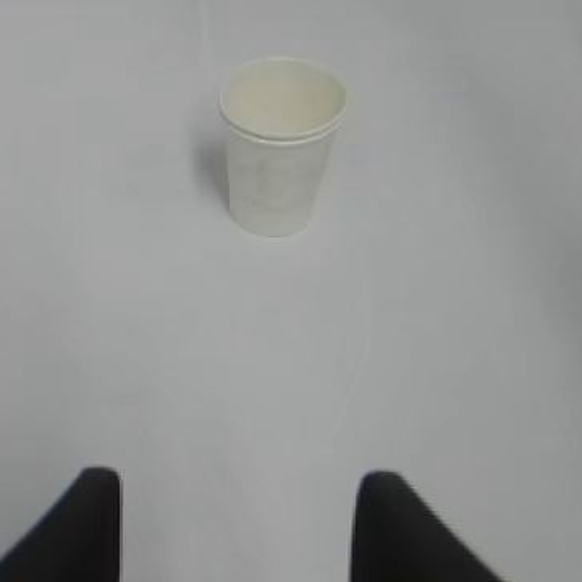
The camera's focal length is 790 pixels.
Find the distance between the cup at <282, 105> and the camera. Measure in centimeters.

approx. 47.0 centimeters

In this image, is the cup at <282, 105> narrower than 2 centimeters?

no

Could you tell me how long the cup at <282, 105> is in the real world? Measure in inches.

approx. 4.0 inches

